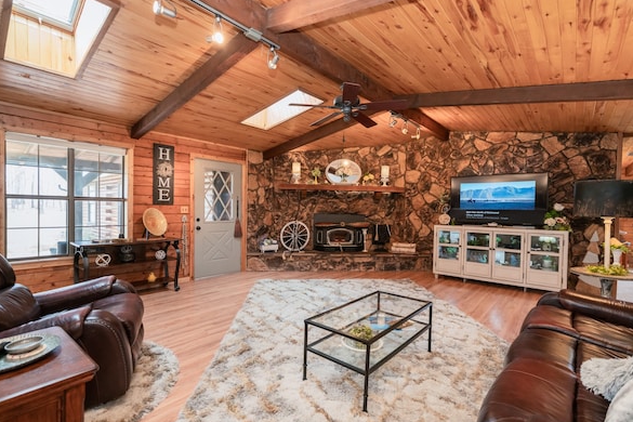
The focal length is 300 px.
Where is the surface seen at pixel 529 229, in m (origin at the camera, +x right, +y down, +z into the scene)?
(3.31, 0.29, 4.64)

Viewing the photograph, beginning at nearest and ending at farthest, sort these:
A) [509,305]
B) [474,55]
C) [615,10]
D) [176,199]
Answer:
[615,10] → [474,55] → [509,305] → [176,199]

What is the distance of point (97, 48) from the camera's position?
9.45 feet

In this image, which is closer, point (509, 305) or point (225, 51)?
point (225, 51)

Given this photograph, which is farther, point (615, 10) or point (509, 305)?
point (509, 305)

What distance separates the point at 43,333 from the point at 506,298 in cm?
503

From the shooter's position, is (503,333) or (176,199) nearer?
(503,333)

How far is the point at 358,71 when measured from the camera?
3.54 metres

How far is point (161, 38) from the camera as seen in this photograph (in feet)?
9.28

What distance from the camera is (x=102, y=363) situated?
1.90 meters

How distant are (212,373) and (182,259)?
3254 mm

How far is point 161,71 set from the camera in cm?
336

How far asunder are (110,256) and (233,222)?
215cm

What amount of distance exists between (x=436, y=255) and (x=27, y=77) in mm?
6046

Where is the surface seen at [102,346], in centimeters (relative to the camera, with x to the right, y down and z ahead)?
(-131, 83, 189)

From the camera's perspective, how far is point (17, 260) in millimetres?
3724

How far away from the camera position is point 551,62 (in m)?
2.74

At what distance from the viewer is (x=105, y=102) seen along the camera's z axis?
3.80 metres

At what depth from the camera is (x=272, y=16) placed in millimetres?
2568

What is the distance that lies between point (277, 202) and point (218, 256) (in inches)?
64.4

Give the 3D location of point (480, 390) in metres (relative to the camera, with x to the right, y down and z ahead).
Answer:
(1.16, 1.26, 2.10)

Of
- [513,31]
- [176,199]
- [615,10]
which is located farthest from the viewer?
[176,199]

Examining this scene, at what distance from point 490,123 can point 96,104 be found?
18.4 feet
